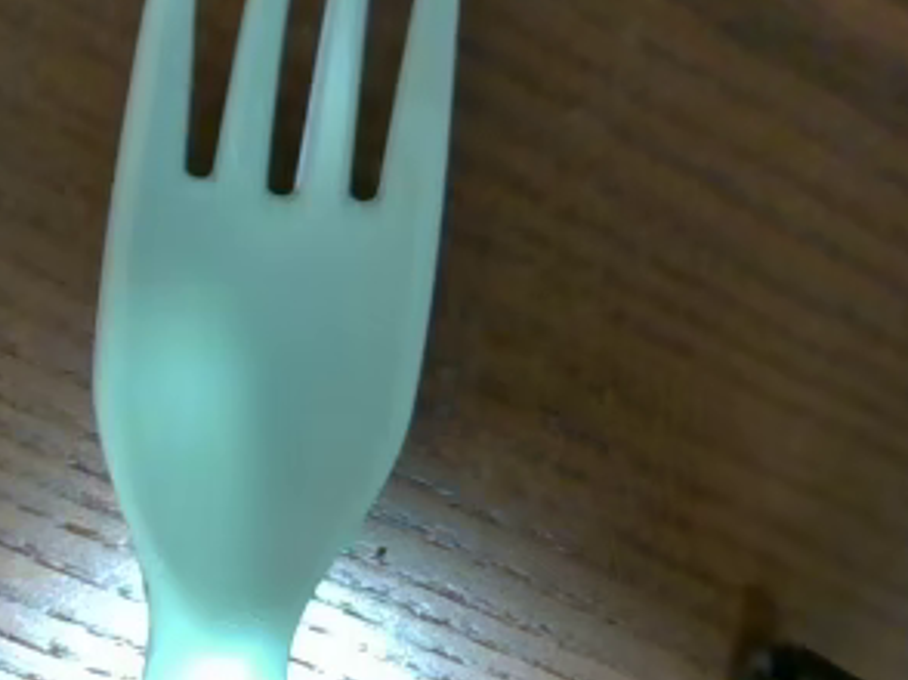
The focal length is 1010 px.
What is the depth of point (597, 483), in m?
0.091
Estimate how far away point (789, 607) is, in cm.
9.5
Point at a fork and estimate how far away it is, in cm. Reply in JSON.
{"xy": [267, 285], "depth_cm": 8.0}
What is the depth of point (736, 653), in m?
0.097
